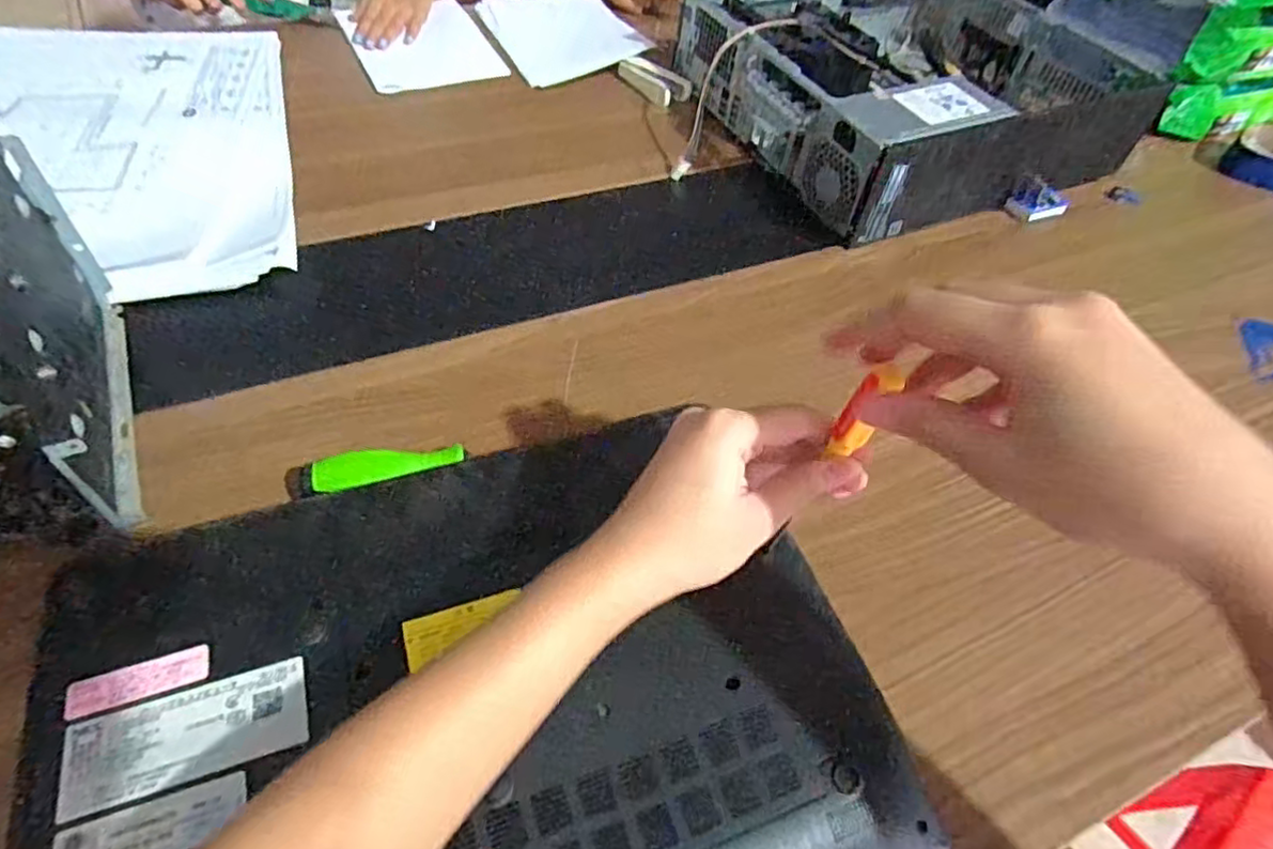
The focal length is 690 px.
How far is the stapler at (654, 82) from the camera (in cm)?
77.9
